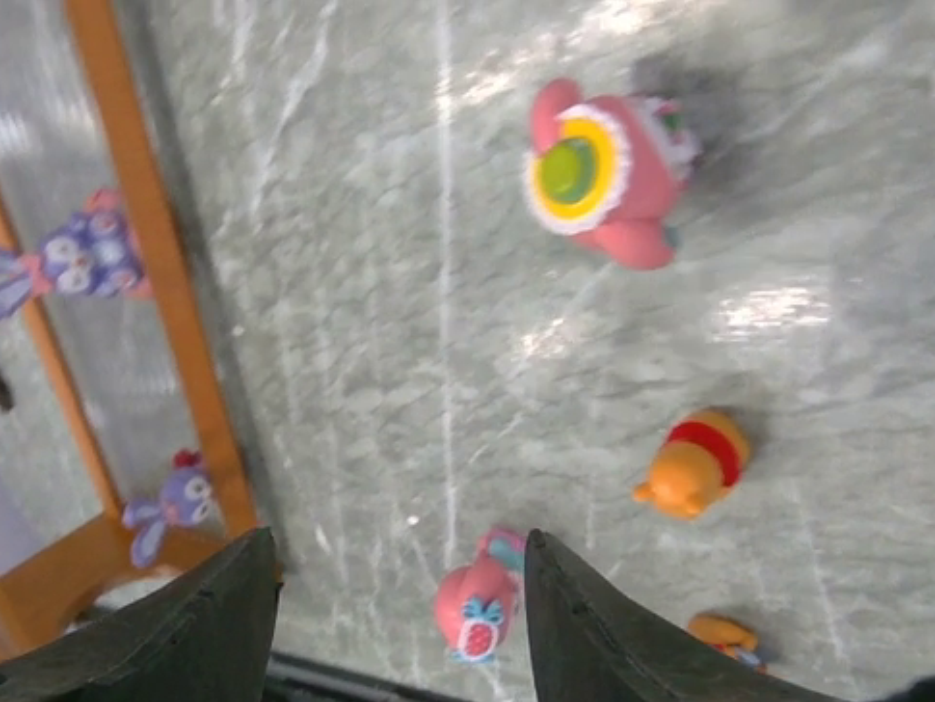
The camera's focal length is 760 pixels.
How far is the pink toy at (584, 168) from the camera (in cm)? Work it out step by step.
True size ≈ 4.3 cm
Edge pixels: (528, 155), (680, 191)
Apparent size = √((680 - 528)² + (191 - 155)²) = 156 px
Depth = focal length · true size / apparent size = 760 · 4.3 / 156 = 20.9 cm
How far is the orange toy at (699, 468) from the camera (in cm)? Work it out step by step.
True size ≈ 2.8 cm
Edge pixels: (661, 445), (730, 487)
Apparent size = √((730 - 661)² + (487 - 445)²) = 81 px
Depth = focal length · true size / apparent size = 760 · 2.8 / 81 = 26.3 cm
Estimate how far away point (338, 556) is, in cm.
47.6
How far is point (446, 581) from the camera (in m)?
0.35
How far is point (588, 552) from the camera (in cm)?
34.8
